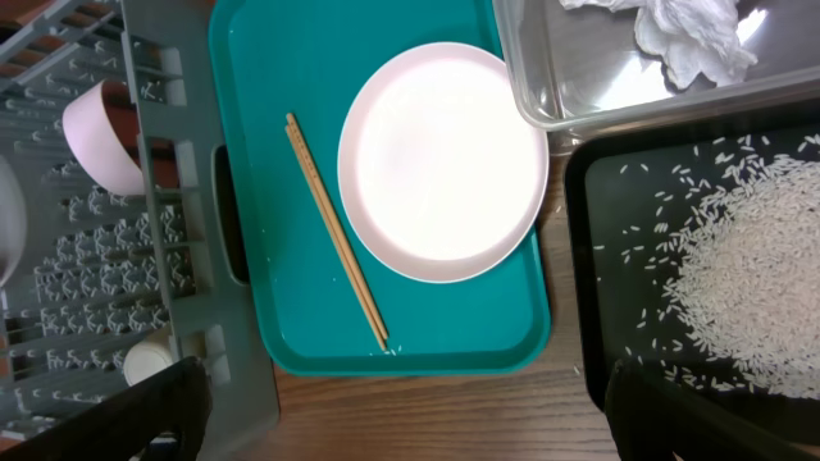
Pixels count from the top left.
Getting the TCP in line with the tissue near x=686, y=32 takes 155 mm right and 75 mm up.
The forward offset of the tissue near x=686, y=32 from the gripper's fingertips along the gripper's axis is 184 mm.
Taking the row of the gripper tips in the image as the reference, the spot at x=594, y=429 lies below it.
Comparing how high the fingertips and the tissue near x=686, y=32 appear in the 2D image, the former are lower.
